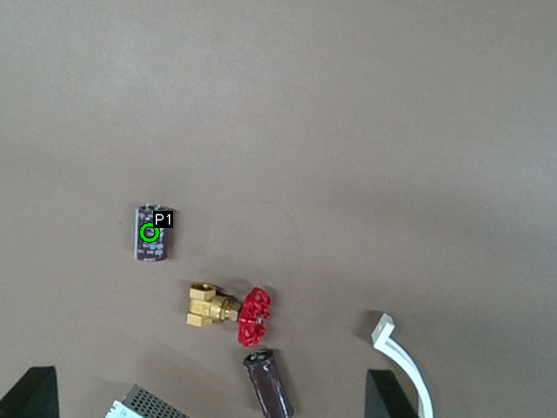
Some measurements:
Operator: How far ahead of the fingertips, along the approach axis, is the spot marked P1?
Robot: 30.1 cm from the fingertips.
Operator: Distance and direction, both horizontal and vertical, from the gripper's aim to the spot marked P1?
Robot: I'd say 7.3 cm left and 0.7 cm up.
